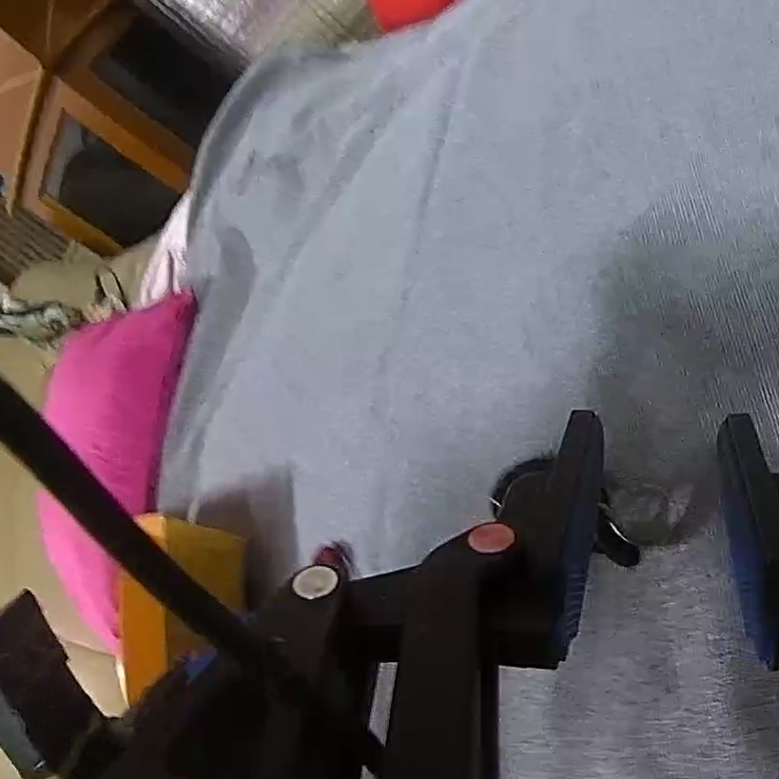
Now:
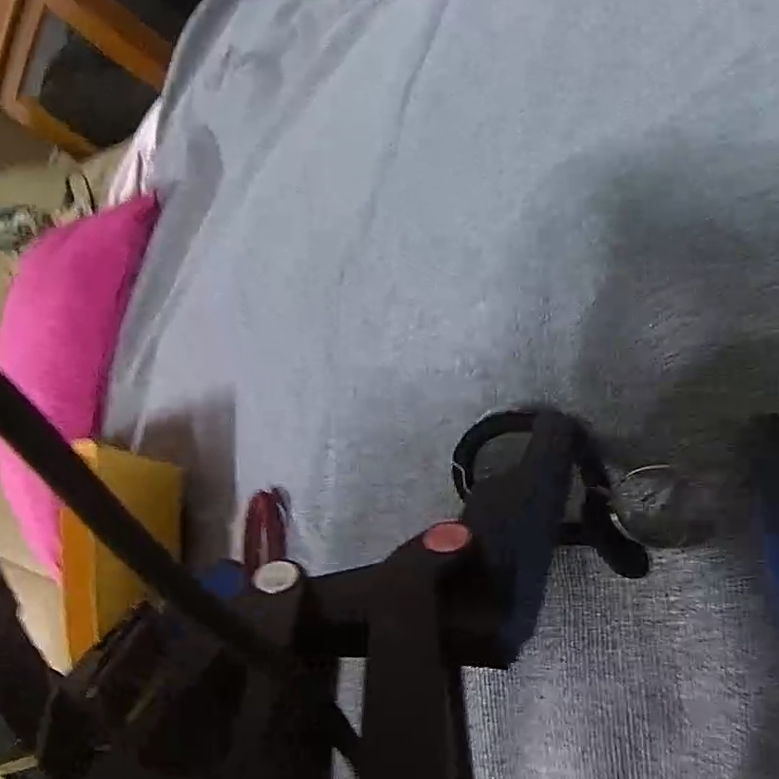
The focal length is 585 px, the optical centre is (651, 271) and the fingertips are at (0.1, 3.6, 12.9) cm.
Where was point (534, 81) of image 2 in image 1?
[534, 180]
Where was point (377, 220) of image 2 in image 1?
[410, 308]
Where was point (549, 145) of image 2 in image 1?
[551, 236]
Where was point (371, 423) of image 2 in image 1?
[419, 479]
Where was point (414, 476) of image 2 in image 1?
[461, 518]
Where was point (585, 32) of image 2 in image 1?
[574, 127]
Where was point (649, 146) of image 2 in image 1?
[632, 232]
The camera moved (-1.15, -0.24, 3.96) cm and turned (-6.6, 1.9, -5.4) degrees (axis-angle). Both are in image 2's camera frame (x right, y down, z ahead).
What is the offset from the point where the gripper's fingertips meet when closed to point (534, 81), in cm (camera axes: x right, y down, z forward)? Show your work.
Match in image 1: (534, 180)
Lens distortion: too large to triangulate
Depth by eye ~ 22.2 cm
Right of the camera ~ -4.7 cm
Down from the camera ~ -7.6 cm
From the fingertips = (right, down, depth) - fingertips = (-4.7, -7.6, 22.2) - (0.1, 3.6, 12.9) = (-4.8, -11.2, 9.3) cm
Between the fingers? no
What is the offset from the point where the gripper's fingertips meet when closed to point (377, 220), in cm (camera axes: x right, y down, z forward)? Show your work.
Match in image 1: (410, 308)
Lens distortion: too large to triangulate
Depth by eye ~ 23.6 cm
Right of the camera ~ -12.1 cm
Down from the camera ~ -2.3 cm
From the fingertips = (right, down, depth) - fingertips = (-12.1, -2.3, 23.6) - (0.1, 3.6, 12.9) = (-12.2, -5.9, 10.7) cm
Between the fingers? no
